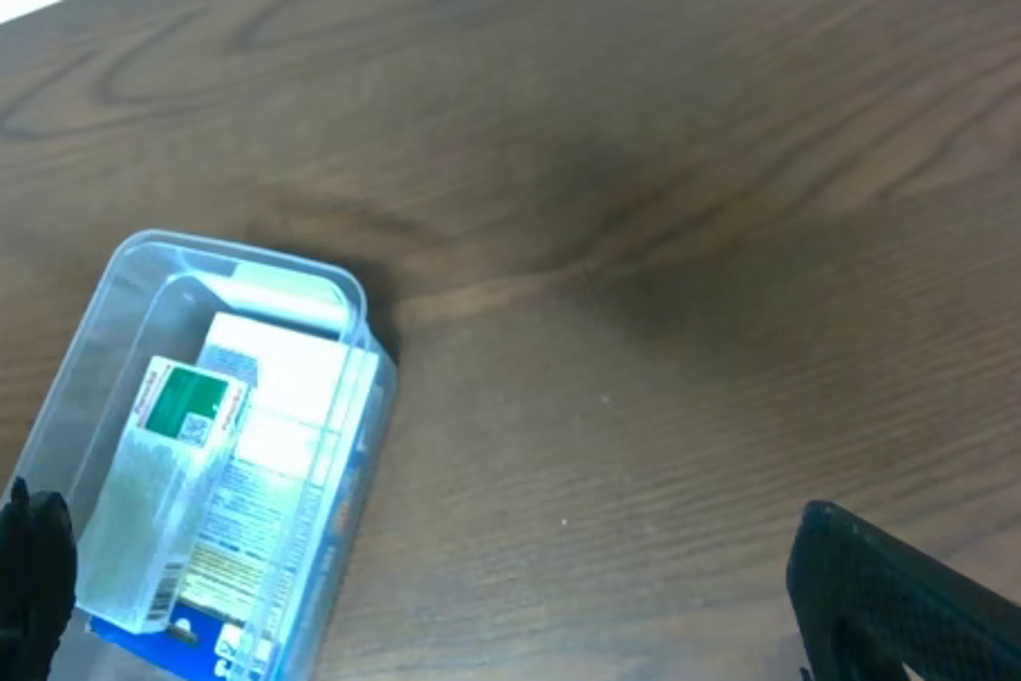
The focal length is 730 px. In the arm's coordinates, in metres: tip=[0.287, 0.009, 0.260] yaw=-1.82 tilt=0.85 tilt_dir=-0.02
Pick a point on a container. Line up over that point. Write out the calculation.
Container: at (184, 285)
Going straight down, the gripper lands at: (576, 584)
Gap right in the picture: about -0.202 m
Gap up in the picture: about 0.154 m
Picture right, in the arm's axes = (cos(yaw), sin(yaw)) = (cos(-1.82), sin(-1.82)) = (-0.247, -0.969)
Picture up, in the arm's axes = (-sin(yaw), cos(yaw)) = (0.969, -0.247)
Move = gap right * picture right + gap up * picture up = -0.202 * (-0.247, -0.969) + 0.154 * (0.969, -0.247) = (0.199, 0.158) m
Target = tip + move = (0.287, 0.009) + (0.199, 0.158) = (0.486, 0.167) m
Length of the move = sqrt(0.199^2 + 0.158^2) = 0.254 m
Lined up before the move (within 0.02 m)? 0.254 >= 0.02, so no
